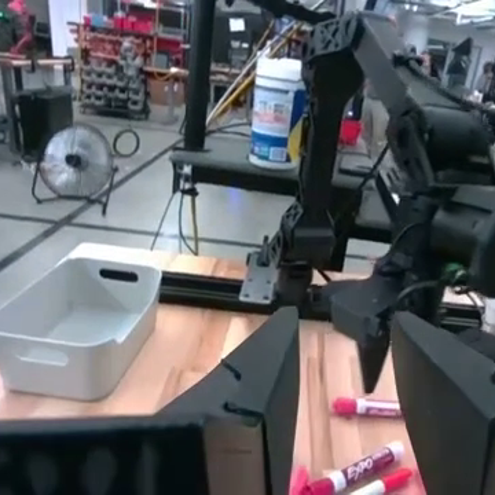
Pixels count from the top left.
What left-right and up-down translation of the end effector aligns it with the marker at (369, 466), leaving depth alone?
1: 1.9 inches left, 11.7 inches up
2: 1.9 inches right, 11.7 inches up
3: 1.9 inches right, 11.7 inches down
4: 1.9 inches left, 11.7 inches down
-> 3
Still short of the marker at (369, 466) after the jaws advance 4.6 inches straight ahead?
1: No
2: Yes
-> 2
